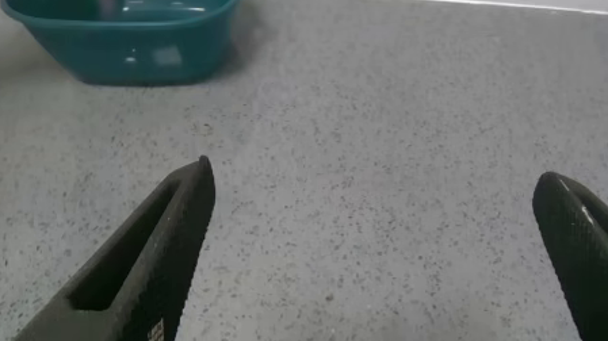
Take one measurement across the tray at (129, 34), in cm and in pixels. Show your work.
Real size ≈ 17.2 cm
Edge pixels: (14, 19), (230, 19)
Size in pixels = 230 − 14 = 216 px
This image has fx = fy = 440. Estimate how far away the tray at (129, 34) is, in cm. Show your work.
Depth = focal length × real size / size in pixels = 440 × 17.2 / 216 = 35.0 cm
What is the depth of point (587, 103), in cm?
44.1
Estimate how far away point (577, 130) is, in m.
0.412
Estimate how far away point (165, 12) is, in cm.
51.9
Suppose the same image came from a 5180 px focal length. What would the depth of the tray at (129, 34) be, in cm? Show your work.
Depth = focal length × real size / size in pixels = 5180 × 17.2 / 216 = 412.5 cm
